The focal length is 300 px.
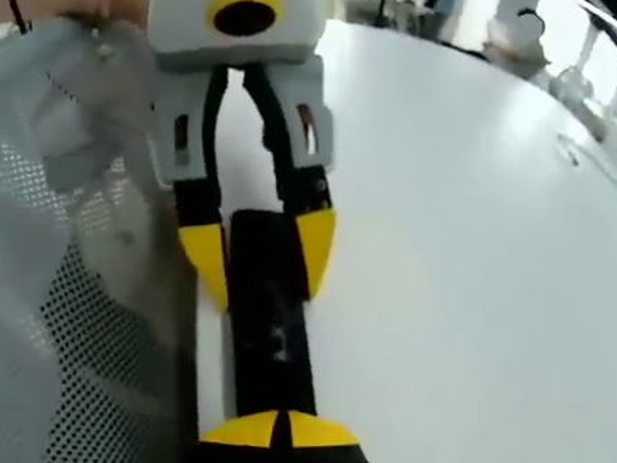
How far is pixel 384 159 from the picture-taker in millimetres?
269

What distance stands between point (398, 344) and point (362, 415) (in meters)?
0.048

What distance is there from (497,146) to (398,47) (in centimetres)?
35.5

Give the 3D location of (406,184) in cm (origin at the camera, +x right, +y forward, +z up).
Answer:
(8.7, 25.2, 4.2)

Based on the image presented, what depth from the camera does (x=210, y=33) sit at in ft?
0.319

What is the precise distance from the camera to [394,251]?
206mm

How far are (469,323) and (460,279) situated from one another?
3.4 cm

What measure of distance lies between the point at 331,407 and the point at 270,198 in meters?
0.147

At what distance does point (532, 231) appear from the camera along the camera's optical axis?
0.251 m

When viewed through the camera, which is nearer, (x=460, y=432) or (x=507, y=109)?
(x=460, y=432)

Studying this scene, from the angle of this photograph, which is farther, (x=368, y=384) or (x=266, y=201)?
(x=266, y=201)

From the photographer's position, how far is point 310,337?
0.161 metres

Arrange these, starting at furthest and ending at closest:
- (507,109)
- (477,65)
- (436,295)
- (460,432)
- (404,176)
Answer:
(477,65) → (507,109) → (404,176) → (436,295) → (460,432)

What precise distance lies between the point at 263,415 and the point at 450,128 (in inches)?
14.79

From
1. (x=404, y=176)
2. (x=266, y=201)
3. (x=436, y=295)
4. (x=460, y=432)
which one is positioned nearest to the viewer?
(x=460, y=432)

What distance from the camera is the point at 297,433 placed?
78 mm

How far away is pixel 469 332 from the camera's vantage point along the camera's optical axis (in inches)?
6.91

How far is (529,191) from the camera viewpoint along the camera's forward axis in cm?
29.5

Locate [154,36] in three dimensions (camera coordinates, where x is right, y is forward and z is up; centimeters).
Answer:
(-5.9, 9.1, 8.3)

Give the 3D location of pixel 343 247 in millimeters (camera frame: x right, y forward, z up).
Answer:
(24, 202, -10)

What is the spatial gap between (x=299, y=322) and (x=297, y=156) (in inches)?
3.30

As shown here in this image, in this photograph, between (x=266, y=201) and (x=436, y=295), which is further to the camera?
(x=266, y=201)

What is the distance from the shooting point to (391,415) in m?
0.139
